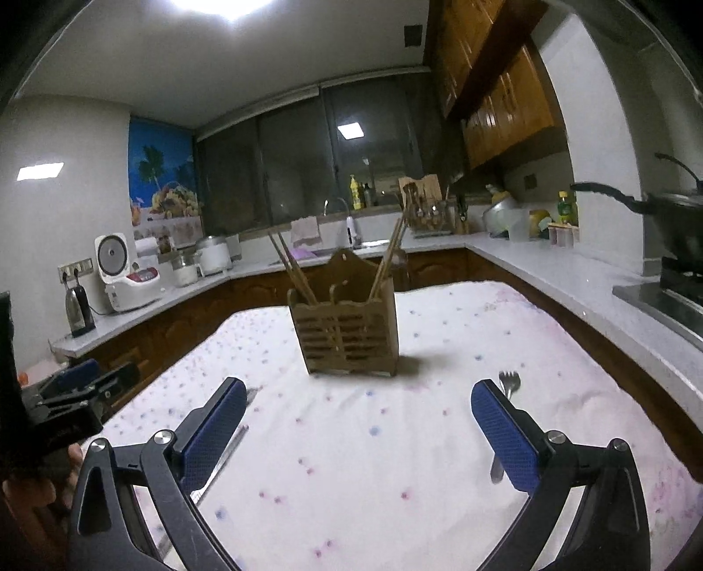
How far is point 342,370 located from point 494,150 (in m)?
1.461

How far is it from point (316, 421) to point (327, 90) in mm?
2472

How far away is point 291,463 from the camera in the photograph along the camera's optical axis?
0.802 ft

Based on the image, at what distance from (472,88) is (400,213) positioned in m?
1.027

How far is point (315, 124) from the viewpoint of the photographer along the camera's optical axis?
1.916m

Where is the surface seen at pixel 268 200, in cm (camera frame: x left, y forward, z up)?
(77.4, 216.2, 88.4)

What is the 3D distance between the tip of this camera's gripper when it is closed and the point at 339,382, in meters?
0.276

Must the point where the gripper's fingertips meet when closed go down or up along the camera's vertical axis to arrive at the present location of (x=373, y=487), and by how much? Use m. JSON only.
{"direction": "down", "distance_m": 0.133}

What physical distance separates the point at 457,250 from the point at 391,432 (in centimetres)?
125.6

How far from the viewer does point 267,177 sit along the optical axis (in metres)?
2.112

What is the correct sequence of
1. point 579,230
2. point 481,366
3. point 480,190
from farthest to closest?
point 480,190
point 579,230
point 481,366

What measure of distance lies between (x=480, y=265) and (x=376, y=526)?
3.661 ft

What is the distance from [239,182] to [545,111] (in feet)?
7.771

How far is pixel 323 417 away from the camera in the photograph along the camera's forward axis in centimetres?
31.7

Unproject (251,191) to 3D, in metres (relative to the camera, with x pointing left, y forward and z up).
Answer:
(0.951, 2.162, 0.994)

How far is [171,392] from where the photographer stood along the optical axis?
394 mm

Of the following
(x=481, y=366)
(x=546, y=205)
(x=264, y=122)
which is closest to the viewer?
(x=481, y=366)

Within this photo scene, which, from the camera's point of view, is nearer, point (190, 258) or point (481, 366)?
point (481, 366)

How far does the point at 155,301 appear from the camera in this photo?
1156mm

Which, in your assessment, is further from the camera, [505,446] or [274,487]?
[274,487]

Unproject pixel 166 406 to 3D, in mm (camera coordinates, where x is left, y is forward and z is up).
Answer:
(324, 353, -179)

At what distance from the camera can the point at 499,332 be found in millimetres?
437

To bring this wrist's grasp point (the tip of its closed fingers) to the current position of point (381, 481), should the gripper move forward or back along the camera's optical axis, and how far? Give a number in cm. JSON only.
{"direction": "forward", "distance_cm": 8.2}

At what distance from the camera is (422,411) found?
11.72 inches

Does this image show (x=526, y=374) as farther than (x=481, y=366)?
No

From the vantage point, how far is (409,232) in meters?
1.780

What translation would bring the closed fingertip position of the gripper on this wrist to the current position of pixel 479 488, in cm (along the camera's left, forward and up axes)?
(-10.6, 4.8, -12.7)
